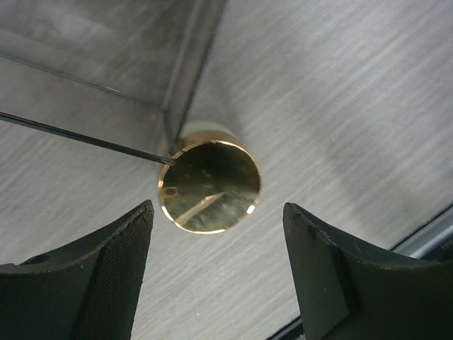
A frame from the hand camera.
**Question:** Where along the depth axis is the gold-lidded jar, counting from the camera in mm? No need to be exact. Answer in a sentence.
**Answer:** The distance from the camera to the gold-lidded jar is 145 mm.

**Question:** For alignment with the gold-lidded jar, what lateral step should the arm take in mm? No need to be exact. Answer in a sentence.
**Answer:** The TCP must translate sideways to align with the gold-lidded jar, by 6 mm left.

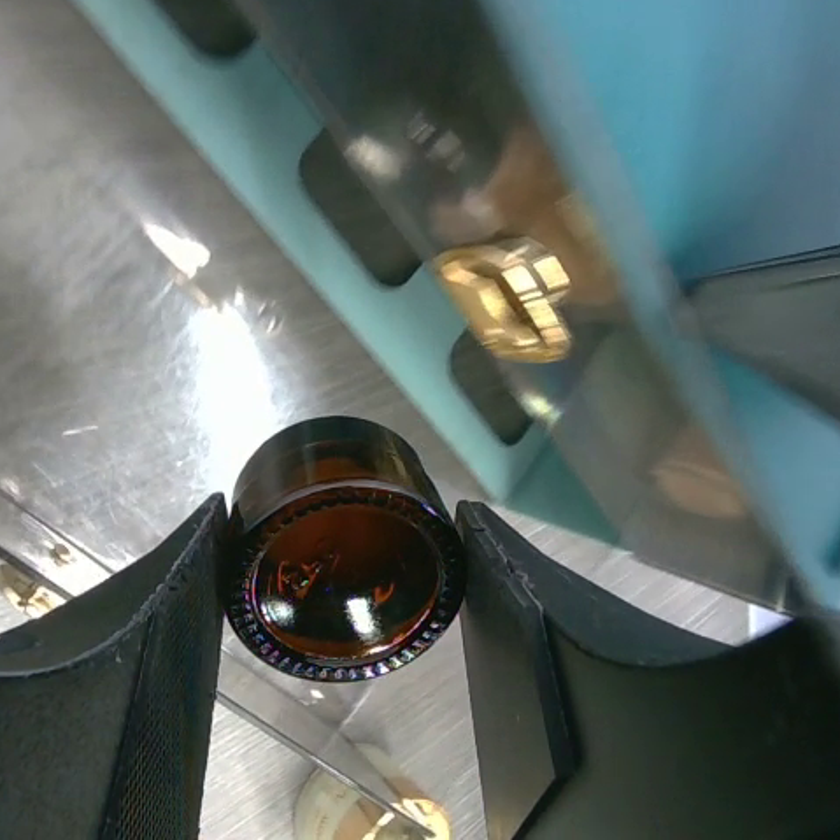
**Question:** Where along the depth axis is the dark brown jar, counting from the camera in mm? No need to be exact. Answer in a sentence.
**Answer:** The distance from the camera to the dark brown jar is 128 mm.

